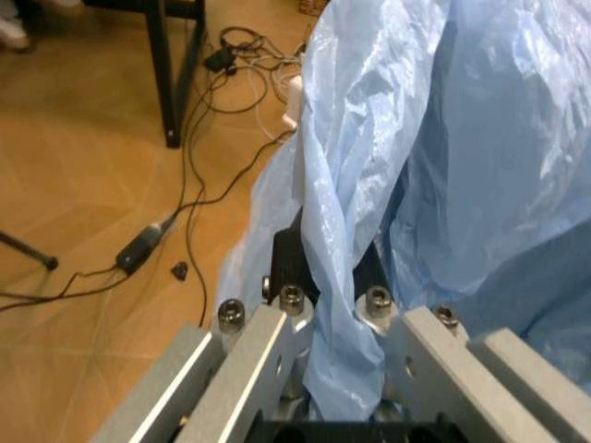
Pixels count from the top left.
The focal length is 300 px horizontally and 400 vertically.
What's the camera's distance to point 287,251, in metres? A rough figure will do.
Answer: around 0.11 m
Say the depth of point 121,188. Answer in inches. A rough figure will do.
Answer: around 43 in
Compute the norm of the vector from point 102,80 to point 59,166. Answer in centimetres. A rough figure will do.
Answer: around 45 cm
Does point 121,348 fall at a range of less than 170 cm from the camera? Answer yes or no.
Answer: yes
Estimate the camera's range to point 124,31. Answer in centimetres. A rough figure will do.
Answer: around 162 cm
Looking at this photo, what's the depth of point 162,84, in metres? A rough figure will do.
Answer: around 1.05 m
